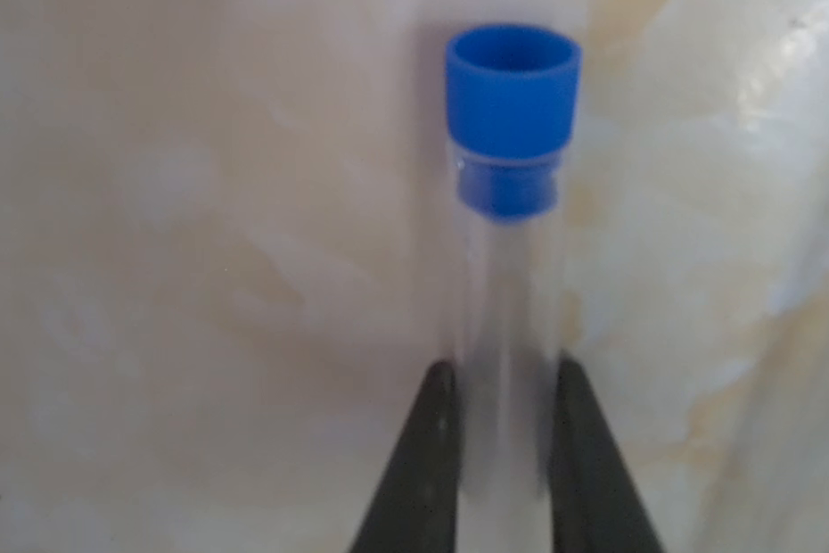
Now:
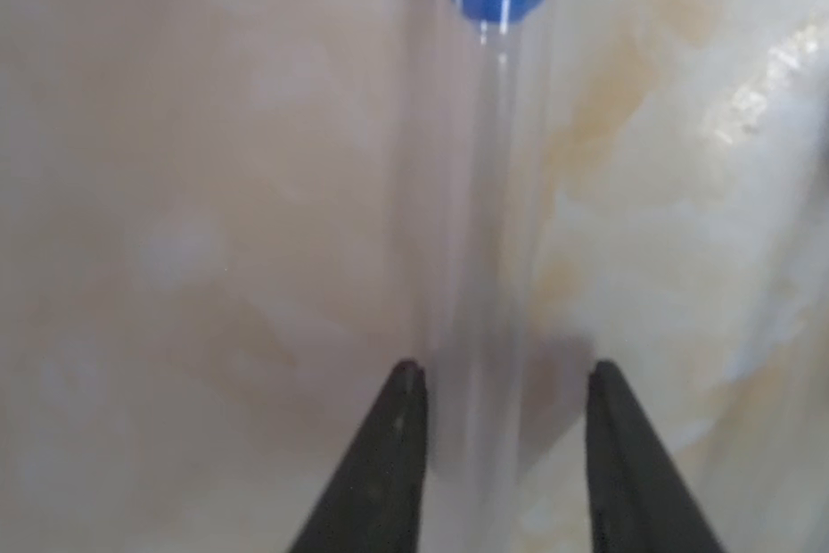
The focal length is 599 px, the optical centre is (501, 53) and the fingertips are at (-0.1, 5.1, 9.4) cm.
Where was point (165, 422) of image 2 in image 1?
[172, 367]
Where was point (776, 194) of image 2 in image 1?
out of view
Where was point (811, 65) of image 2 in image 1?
out of view
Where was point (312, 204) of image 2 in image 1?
[308, 128]
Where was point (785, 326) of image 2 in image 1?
out of view
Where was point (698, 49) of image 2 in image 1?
out of view
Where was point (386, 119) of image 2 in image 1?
[384, 30]
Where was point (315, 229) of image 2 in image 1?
[313, 156]
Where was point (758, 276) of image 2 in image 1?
[807, 194]
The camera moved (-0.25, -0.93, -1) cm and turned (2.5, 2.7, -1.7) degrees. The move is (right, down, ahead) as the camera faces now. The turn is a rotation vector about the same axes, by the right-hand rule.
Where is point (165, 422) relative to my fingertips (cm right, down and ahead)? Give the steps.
In image 1: (172, 367)
Lens distortion: small
With the camera's turn undone = (172, 367) rotated by (-2.5, -2.7, 1.7) degrees = (115, 400)
Disparity in x = 115 − 165 = -50 px
Pixels from centre = 115 − 501 = -386 px
Depth = (focal length × move right − pixels from centre × move ahead) / disparity = (599 × (-0.25) − (-386) × (-1)) / (-50) = (-149.75 − 386) / (-50) = -535.75 / (-50) = 10.7 cm
Right of the camera ≈ -6.0 cm
Down from the camera ≈ 6.2 cm
From the fingertips = (right, down, depth) − fingertips = (-6.0, 6.2, 10.7) − (-0.1, 5.1, 9.4) = (-5.9, 1.1, 1.3) cm
Would closing now pinch that exact spot? no
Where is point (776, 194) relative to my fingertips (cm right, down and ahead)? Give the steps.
In image 1: out of view, so can't triangulate
Depth ≈ 8.8 cm
Right of the camera = (x − centre x) × depth / focal length = (776 − 501) × 8.8 / 599 = 4.0 cm
Down from the camera = (y − centre y) × depth / focal length = (194 − 53) × 8.8 / 599 = 2.1 cm
From the fingertips = (right, down, depth) − fingertips = (4.0, 2.1, 8.8) − (-0.1, 5.1, 9.4) = (4.1, -3.0, -0.6) cm
Would closing now pinch that exact spot? no
